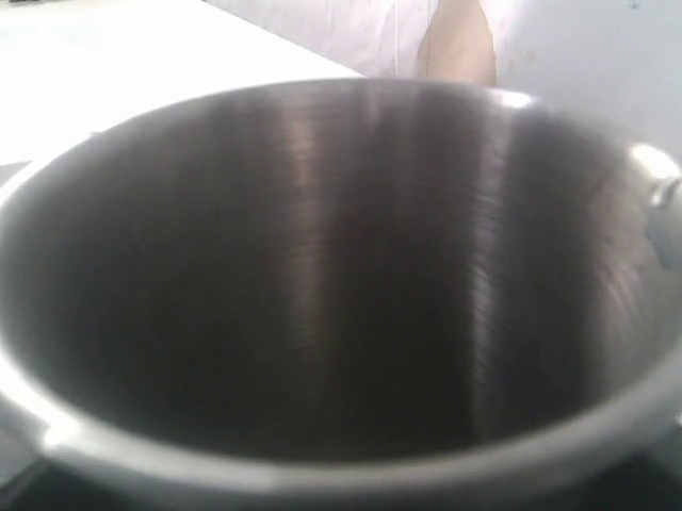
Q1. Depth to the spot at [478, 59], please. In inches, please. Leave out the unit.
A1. 18.2

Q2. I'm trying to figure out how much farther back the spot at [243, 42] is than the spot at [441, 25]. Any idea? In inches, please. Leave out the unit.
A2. 6.2

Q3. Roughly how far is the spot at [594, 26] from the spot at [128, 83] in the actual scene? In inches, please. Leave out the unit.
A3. 16.5

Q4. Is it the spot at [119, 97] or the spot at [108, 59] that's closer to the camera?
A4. spot at [119, 97]

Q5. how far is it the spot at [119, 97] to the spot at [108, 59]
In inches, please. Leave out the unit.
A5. 5.5

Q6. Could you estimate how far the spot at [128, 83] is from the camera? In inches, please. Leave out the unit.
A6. 20.8

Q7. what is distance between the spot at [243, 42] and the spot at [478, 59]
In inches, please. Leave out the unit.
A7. 12.3

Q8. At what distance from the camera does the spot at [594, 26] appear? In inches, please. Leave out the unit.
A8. 14.5

